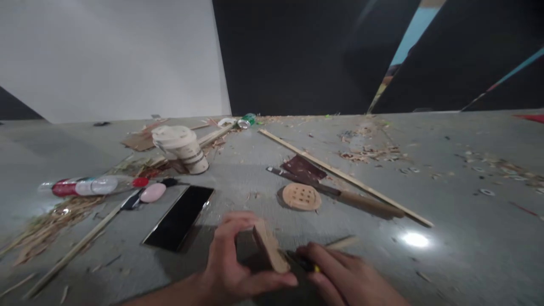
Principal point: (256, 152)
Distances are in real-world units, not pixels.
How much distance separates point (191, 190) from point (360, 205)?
0.413 m

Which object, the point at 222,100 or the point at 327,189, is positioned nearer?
the point at 327,189

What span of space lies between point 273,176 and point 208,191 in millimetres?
184

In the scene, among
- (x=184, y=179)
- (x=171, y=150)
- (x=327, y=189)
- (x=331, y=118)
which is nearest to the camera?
(x=171, y=150)

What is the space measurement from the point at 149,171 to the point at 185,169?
172mm

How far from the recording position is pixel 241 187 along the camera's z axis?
1.178ft

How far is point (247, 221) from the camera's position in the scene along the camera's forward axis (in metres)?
0.160

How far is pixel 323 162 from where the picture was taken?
42.0 centimetres

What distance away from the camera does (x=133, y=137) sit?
61.3cm

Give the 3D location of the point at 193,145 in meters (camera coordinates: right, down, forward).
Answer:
(-0.155, -0.023, 0.330)

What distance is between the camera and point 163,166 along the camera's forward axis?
0.444 metres

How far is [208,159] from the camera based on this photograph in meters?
0.465

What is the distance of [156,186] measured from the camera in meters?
0.360

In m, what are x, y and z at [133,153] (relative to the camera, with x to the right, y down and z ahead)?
(-0.482, 0.004, 0.522)

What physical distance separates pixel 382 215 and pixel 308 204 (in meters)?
0.154

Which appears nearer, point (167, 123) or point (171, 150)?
point (171, 150)

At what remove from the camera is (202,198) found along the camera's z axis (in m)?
0.334

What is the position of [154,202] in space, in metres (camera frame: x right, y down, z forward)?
(-0.259, 0.169, 0.339)

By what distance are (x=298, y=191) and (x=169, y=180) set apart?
0.363 m

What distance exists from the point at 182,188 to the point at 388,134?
2.645 ft

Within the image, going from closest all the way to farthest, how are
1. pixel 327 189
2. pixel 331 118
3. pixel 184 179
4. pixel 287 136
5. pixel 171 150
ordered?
1. pixel 171 150
2. pixel 327 189
3. pixel 184 179
4. pixel 287 136
5. pixel 331 118

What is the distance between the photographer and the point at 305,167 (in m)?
0.396
